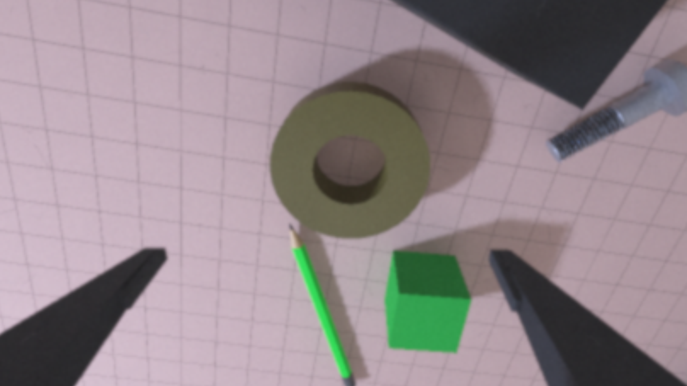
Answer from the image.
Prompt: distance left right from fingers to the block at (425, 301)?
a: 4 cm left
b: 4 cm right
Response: b: 4 cm right

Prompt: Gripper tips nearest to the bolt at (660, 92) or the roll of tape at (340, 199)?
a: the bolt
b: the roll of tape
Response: b: the roll of tape

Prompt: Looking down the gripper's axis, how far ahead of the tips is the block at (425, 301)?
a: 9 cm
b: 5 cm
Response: b: 5 cm

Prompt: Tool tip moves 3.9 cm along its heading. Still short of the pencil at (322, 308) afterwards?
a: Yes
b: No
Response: a: Yes

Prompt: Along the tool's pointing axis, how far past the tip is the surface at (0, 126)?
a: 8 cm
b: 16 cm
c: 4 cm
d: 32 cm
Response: a: 8 cm

